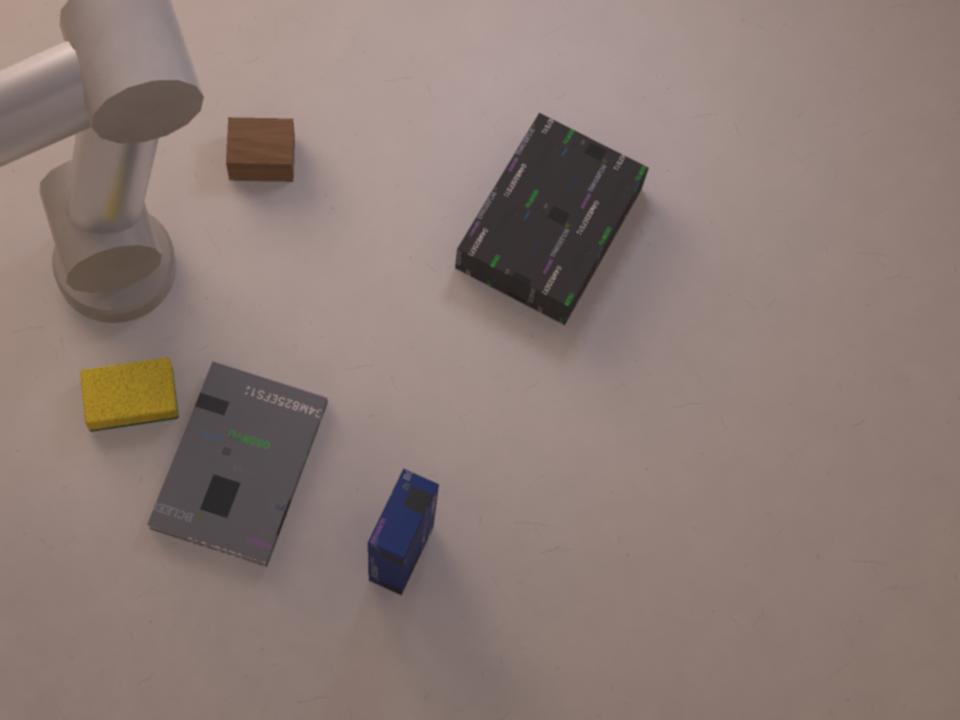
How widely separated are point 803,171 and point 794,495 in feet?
1.39

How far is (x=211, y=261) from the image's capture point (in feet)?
6.48

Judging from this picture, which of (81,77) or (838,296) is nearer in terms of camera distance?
(81,77)

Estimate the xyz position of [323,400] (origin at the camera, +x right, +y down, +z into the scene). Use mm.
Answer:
(-182, 47, 1903)

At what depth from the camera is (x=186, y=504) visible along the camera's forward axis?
6.072 feet

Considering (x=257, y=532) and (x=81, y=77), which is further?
(x=257, y=532)

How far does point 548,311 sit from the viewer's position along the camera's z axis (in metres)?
1.96

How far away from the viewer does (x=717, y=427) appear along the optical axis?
76.37 inches

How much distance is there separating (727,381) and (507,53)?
20.16 inches

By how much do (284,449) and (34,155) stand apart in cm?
49.6

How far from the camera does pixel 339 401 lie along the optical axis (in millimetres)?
1923

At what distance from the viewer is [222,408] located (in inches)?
74.52

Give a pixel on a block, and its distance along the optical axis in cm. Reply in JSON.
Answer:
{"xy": [260, 149], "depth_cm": 197.9}

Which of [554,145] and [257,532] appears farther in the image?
[554,145]

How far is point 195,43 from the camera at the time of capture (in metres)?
2.08

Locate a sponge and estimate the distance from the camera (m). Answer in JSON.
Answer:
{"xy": [129, 394], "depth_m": 1.880}

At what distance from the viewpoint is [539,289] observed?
192.3 centimetres

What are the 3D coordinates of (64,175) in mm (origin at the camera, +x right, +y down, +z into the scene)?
(-459, -204, 1811)

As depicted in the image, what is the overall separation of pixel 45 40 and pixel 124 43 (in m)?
0.61
